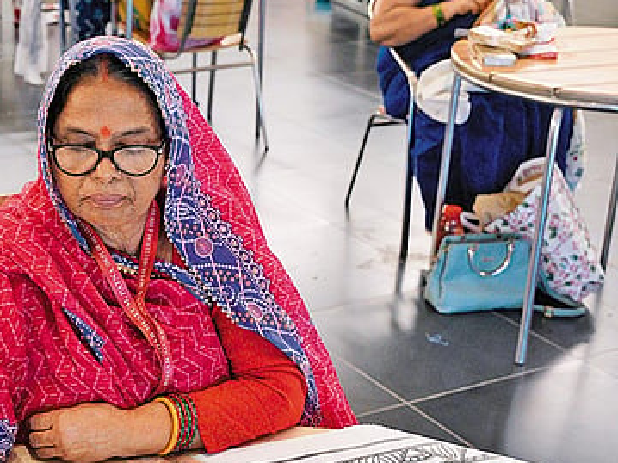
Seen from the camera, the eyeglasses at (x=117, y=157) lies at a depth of 2.41 meters.
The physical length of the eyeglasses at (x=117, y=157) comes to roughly 0.14 meters.
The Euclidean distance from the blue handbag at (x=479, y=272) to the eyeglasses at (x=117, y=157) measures 2.03 meters.
